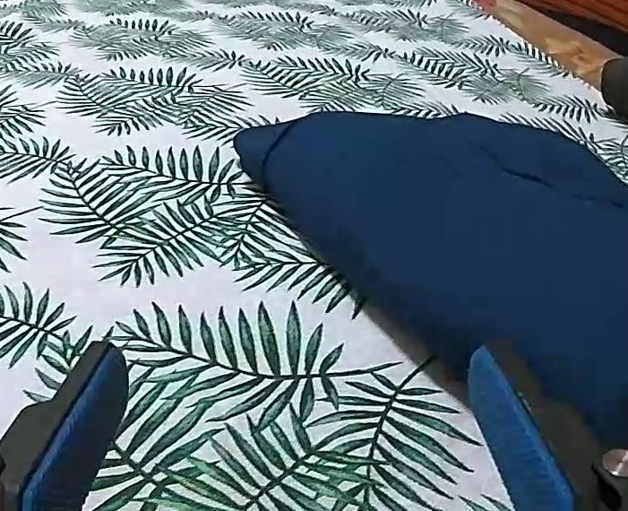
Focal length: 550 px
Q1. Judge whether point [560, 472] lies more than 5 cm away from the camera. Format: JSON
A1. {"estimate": true}

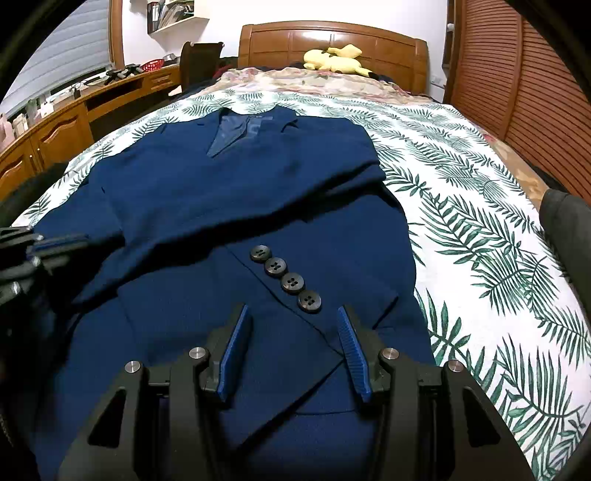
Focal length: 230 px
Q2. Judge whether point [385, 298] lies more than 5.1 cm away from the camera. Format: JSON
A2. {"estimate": true}

